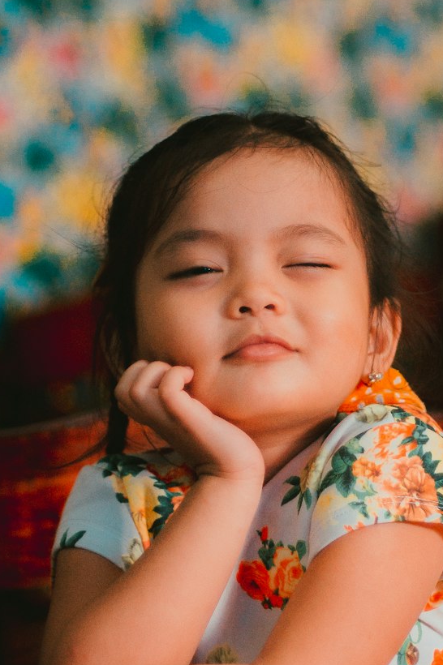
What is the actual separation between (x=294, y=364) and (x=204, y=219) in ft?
0.41

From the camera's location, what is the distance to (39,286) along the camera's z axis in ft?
8.81

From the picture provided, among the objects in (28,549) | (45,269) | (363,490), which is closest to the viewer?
(363,490)

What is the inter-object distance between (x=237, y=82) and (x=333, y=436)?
6.89 ft

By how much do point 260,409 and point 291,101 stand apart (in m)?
2.20

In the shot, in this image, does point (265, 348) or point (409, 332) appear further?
point (409, 332)

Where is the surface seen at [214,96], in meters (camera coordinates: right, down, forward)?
(-0.02, -0.51, 2.91)

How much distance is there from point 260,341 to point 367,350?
178 mm

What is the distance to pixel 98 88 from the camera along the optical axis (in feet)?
9.00

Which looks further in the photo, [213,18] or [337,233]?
[213,18]

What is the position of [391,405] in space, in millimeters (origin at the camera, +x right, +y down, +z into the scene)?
(122, 52, 977)

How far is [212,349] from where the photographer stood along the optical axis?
36.8 inches

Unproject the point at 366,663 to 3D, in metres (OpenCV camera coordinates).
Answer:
(0.09, 0.19, 0.81)

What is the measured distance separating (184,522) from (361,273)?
257 millimetres

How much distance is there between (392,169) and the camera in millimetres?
3239

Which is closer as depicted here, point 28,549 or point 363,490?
point 363,490

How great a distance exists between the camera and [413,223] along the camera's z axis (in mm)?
3255

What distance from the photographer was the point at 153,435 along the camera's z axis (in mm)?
1251

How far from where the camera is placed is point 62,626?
2.93 feet

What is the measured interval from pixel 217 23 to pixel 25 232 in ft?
2.15

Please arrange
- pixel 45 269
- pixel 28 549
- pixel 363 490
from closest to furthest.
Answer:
pixel 363 490 < pixel 28 549 < pixel 45 269

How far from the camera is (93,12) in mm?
2731

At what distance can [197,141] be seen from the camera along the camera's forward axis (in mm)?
1023
